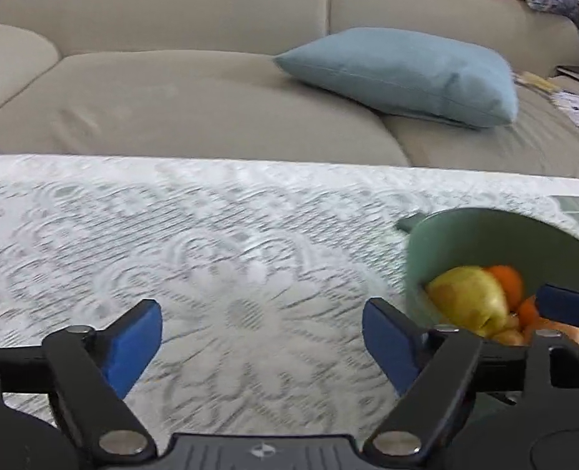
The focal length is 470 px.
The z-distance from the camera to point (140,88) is 76 centimetres.
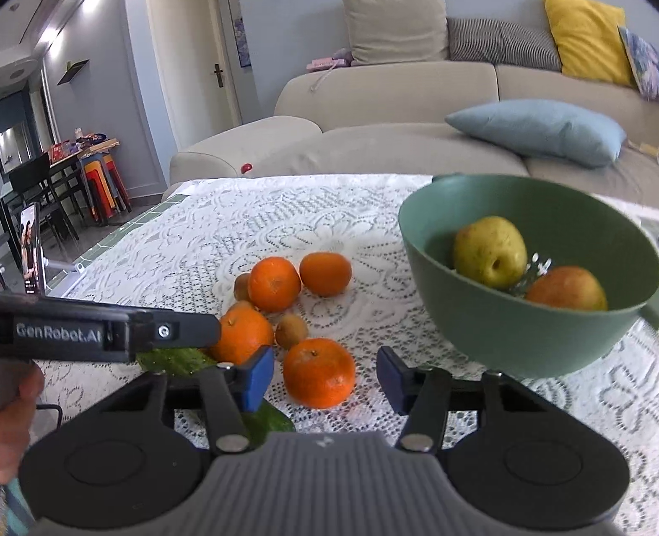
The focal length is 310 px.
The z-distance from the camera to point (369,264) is 31 centimetres.
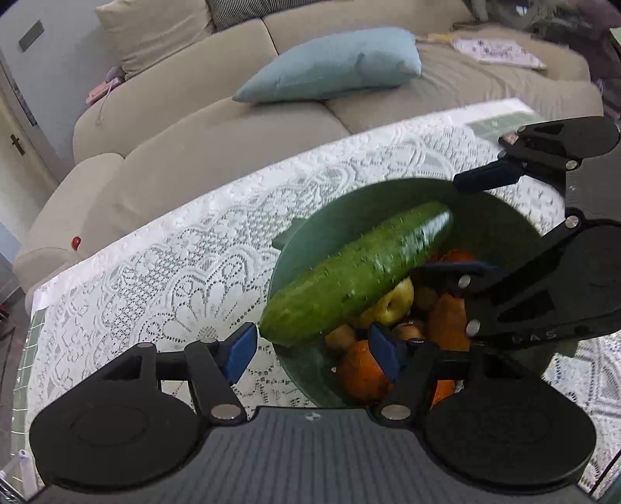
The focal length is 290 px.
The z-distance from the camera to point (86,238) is 57 centimetres.
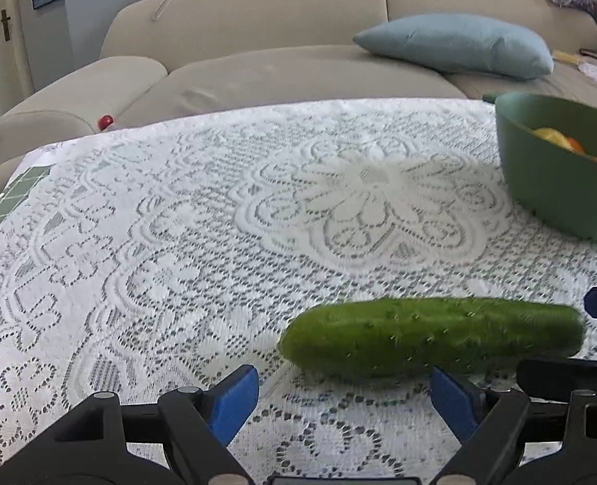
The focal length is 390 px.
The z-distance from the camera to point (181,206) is 35 centimetres.
